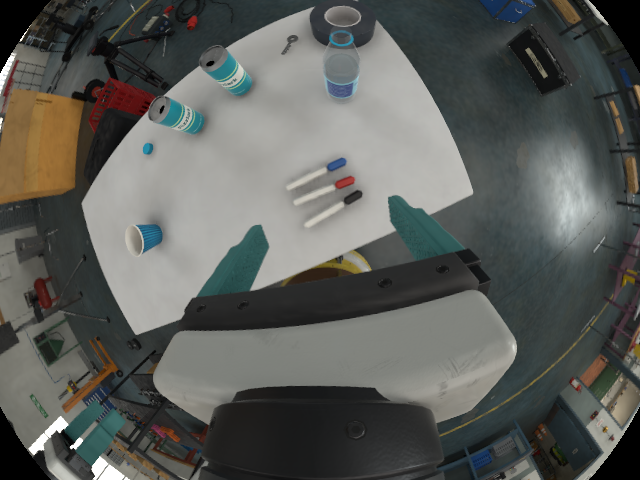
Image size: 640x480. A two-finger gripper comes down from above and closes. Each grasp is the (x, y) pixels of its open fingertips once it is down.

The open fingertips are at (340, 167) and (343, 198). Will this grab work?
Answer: No

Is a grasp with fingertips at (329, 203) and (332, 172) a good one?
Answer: No

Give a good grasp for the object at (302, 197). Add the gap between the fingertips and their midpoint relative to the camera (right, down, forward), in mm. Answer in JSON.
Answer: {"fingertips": [[319, 181], [327, 200]], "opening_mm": 41, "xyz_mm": [7, -99, 431]}

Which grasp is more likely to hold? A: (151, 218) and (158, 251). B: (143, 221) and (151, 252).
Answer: B

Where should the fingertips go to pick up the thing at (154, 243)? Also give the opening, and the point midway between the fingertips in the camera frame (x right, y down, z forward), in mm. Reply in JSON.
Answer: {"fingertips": [[145, 220], [152, 252]], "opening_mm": 84, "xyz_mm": [-433, -8, 430]}

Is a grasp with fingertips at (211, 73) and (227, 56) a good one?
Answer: No

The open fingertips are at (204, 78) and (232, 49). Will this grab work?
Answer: Yes

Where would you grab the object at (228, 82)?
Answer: [[204, 78], [234, 50]]

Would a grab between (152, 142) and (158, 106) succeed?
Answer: No

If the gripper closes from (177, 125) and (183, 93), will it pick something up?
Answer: No

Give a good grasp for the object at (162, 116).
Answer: [[159, 129], [175, 95]]

